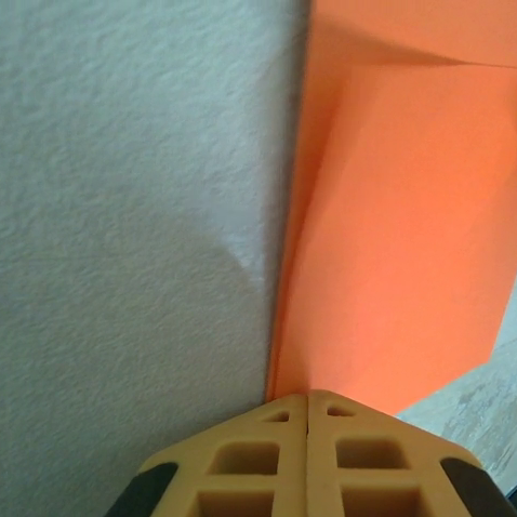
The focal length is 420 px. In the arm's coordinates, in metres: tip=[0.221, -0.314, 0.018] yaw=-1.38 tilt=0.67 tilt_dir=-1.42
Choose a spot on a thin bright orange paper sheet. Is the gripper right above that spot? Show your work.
Thin bright orange paper sheet: pixel (420, 181)
Where the gripper would land: (297, 403)
Gap right in the image ~ 0.030 m
Gap up in the image ~ 0.047 m
Image right, in the arm's axes = (cos(yaw), sin(yaw)) = (cos(-1.38), sin(-1.38)) = (0.190, -0.982)
Image up, in the arm's axes = (-sin(yaw), cos(yaw)) = (0.982, 0.190)
Move = gap right * image right + gap up * image up = 0.030 * (0.190, -0.982) + 0.047 * (0.982, 0.190) = (0.052, -0.021) m
Goal = tip + move = (0.221, -0.314) + (0.052, -0.021) = (0.273, -0.335) m
Length of the move = sqrt(0.052**2 + (-0.021)**2) = 0.056 m
Lined up (within 0.02 m)? 0.056 >= 0.02, so no
